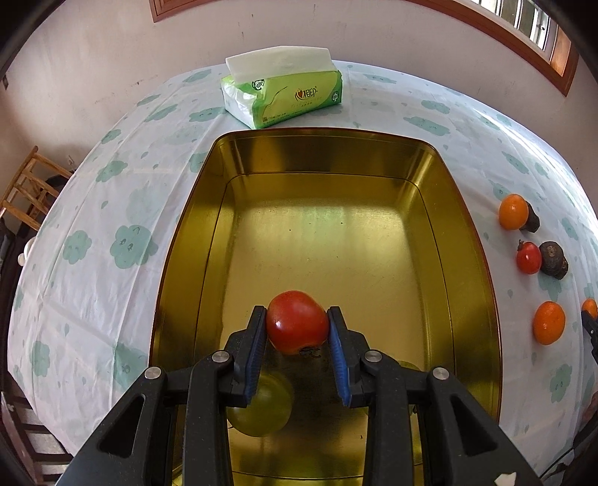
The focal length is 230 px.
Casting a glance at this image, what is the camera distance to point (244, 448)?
0.101 metres

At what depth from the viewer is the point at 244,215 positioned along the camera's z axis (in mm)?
177

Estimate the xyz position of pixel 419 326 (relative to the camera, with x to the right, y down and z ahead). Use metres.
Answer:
(0.082, 0.049, 0.134)

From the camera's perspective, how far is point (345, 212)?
0.578ft

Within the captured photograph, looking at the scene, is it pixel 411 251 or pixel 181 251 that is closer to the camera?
pixel 181 251

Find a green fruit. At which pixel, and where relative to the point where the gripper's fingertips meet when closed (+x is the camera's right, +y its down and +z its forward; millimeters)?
(262, 408), offset (-16, 37, -41)

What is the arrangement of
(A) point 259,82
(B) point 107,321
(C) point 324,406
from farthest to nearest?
(A) point 259,82 > (B) point 107,321 > (C) point 324,406

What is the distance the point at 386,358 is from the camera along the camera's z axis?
2.92 inches

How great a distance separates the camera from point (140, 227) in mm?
179

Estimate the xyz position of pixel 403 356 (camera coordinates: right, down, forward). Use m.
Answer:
(0.068, 0.066, 0.126)

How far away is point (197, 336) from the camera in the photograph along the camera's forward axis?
134 mm

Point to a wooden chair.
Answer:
(26, 191)

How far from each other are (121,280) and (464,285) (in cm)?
26.2

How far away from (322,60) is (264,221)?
220mm

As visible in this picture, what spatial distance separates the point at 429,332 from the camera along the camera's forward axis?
5.18 inches

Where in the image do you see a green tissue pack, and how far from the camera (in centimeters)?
(282, 92), 20.6 centimeters

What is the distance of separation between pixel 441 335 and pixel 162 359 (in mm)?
171

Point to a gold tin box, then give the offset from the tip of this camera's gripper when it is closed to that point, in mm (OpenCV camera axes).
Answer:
[329,239], offset (23, -45, 35)

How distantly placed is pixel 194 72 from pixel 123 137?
280 millimetres

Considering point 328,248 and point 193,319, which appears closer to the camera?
point 193,319

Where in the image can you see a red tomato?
(297, 322)

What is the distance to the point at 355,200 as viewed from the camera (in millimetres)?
182
